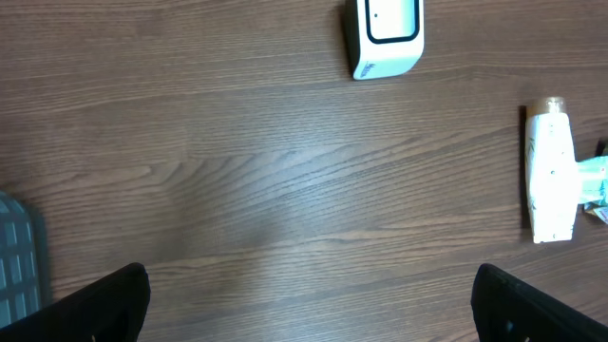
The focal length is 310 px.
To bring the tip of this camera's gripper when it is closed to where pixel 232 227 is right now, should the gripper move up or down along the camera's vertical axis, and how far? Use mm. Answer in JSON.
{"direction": "down", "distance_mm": 38}

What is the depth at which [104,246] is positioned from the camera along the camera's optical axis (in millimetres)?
372

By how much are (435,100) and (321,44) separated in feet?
0.62

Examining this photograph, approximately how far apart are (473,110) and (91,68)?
53.6 cm

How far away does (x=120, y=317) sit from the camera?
0.08 metres

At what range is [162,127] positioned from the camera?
39.6 cm

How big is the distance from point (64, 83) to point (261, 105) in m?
0.25

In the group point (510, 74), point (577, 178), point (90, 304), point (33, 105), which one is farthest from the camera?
point (510, 74)

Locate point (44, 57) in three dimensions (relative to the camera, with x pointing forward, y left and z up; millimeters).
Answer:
(381, 326, 143)

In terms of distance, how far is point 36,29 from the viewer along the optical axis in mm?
383

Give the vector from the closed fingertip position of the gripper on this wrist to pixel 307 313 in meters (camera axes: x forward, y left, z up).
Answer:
(0.308, -0.003, -0.153)

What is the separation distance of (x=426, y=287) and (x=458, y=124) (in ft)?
0.80

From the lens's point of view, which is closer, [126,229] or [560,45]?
[126,229]

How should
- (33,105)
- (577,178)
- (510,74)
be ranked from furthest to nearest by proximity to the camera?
(510,74) > (577,178) > (33,105)

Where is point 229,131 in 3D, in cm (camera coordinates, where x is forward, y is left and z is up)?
(40.8, 10.1, 5.3)

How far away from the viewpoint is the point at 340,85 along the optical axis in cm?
43.8

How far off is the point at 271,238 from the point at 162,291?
0.480 ft

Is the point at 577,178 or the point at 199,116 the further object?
the point at 577,178

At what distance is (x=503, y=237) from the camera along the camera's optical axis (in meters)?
0.46

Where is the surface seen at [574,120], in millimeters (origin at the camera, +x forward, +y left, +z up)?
(497, -437, 84)

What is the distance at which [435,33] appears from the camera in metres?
0.47

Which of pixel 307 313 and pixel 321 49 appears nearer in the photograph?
pixel 307 313

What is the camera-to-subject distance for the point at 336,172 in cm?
42.6

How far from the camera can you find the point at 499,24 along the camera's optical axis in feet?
1.61

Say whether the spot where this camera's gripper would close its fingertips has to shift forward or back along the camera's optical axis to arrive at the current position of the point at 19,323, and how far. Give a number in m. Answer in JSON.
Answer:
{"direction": "back", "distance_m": 0.034}

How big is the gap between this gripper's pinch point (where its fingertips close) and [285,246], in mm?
319

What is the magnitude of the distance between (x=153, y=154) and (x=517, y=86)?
21.65 inches
